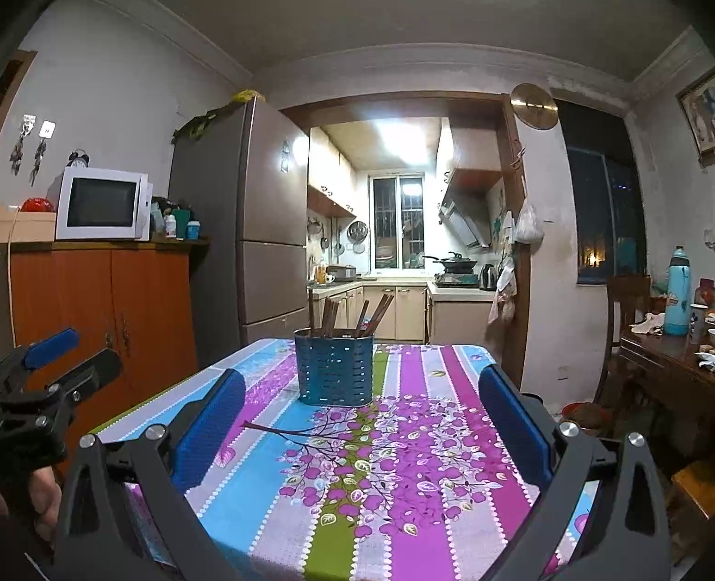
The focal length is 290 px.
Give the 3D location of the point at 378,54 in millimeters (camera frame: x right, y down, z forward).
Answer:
(143, -1690, 1507)

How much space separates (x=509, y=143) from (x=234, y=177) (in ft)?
5.287

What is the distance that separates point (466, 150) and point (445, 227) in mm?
1903

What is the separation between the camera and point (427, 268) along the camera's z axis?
12.544 feet

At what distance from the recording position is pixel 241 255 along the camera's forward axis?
1.102m

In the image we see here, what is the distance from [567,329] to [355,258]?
2.901m

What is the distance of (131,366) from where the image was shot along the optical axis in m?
0.757

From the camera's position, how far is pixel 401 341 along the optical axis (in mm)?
3447

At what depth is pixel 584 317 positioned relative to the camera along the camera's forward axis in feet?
4.538

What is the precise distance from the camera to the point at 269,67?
161.7 centimetres

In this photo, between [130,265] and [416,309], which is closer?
[130,265]

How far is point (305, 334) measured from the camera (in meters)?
0.573

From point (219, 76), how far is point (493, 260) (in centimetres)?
263.3

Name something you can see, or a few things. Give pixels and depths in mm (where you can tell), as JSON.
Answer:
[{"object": "blue thermos", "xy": [678, 291]}, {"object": "blue perforated utensil holder", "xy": [334, 371], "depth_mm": 509}, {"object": "cluttered wooden dining table", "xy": [676, 361]}, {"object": "floral cloth", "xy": [421, 453], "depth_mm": 358}, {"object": "chair", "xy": [627, 319]}]

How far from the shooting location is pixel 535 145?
53.41 inches

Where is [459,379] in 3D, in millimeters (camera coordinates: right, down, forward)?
(240, 209, 616)

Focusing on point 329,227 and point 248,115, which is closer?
point 248,115

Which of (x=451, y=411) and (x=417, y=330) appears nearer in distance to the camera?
(x=451, y=411)
